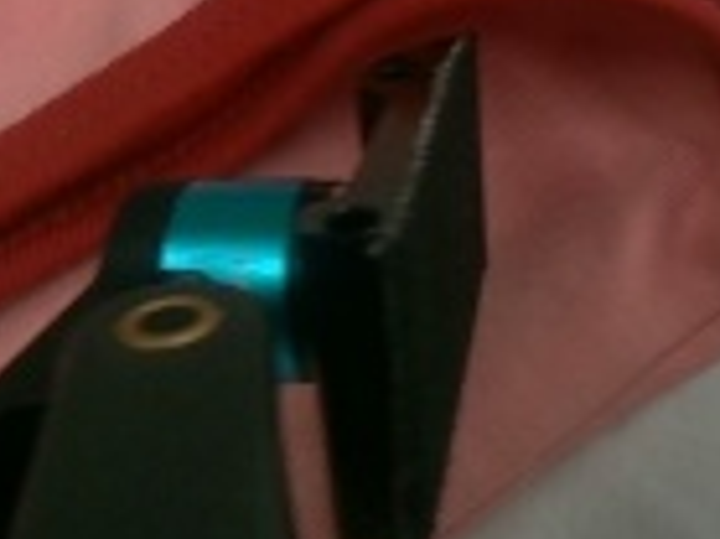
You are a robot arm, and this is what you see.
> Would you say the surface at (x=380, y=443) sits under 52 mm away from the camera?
no
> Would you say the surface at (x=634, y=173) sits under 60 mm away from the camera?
no
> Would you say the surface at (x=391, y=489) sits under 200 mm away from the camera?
yes
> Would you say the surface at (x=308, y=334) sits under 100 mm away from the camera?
yes
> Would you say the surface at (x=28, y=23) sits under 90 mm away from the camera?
no
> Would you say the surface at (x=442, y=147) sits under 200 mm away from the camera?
yes
